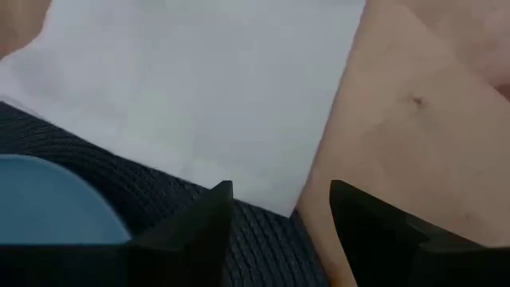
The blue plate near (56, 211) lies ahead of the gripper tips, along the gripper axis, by 3.3 centimetres.
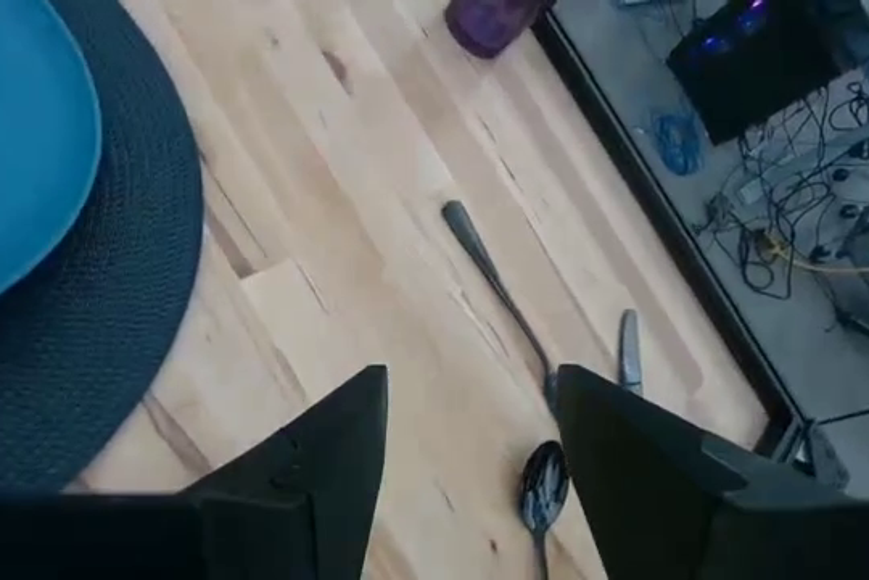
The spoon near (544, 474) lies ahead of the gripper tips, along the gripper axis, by 16.4 centimetres.
